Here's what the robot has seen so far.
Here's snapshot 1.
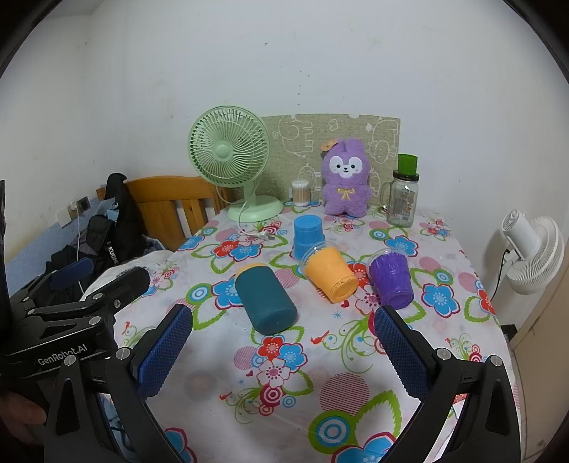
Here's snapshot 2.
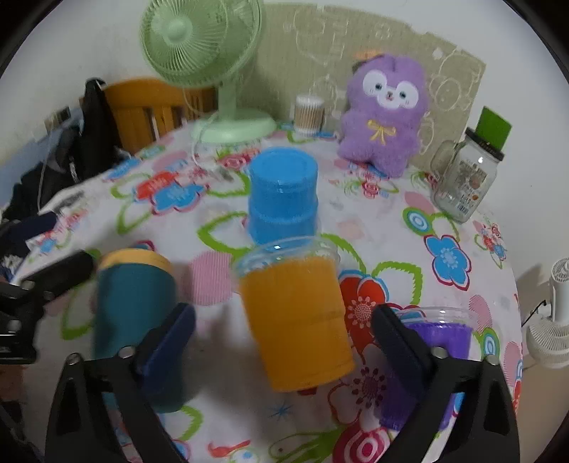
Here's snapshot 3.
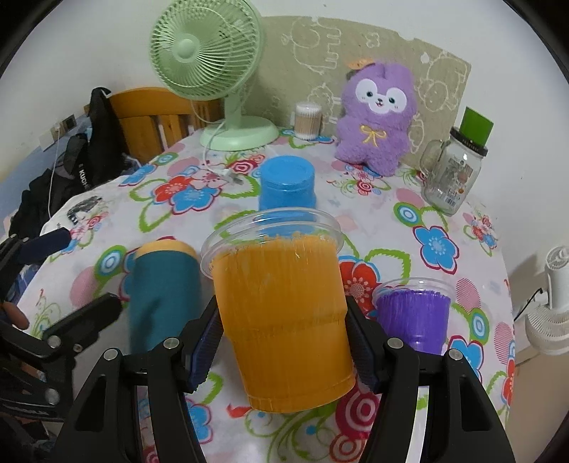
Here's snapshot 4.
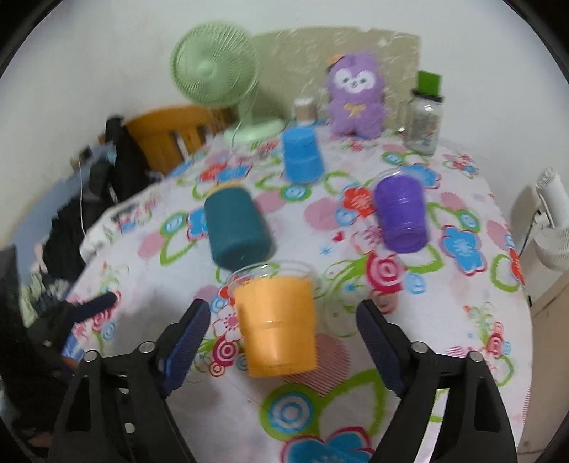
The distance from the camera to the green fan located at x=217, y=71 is 33.0 cm.
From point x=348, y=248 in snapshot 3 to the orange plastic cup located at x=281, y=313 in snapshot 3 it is 18.4 cm.
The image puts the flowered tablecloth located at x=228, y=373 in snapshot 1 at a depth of 24.1 cm.
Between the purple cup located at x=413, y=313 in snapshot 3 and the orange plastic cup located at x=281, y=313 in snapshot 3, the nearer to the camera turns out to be the orange plastic cup.
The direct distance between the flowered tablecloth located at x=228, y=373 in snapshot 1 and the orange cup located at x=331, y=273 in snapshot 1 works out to 20.4 cm.
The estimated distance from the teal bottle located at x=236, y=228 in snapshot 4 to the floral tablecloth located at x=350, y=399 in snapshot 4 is 19.6 cm.
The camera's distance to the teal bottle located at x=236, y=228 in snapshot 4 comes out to 22.3 cm.
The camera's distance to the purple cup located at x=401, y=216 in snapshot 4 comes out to 20.5 cm.
